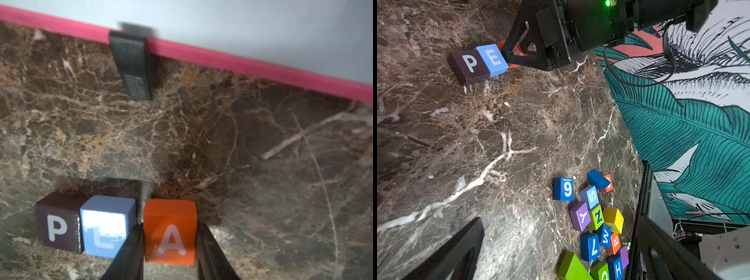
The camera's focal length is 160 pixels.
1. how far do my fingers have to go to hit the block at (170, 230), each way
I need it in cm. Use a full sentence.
The move that takes the tool tip to the block at (170, 230), in its own frame, is 0.1 cm to the right, 1.2 cm up and 0.7 cm back.
